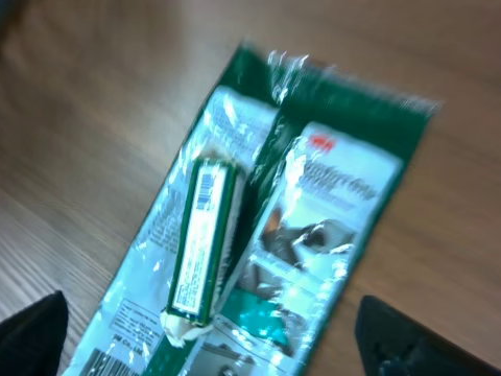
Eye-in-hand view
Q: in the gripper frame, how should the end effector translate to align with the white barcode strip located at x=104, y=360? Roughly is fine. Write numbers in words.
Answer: Left by seven centimetres, down by thirteen centimetres.
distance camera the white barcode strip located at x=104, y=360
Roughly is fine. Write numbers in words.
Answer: Twenty-two centimetres.
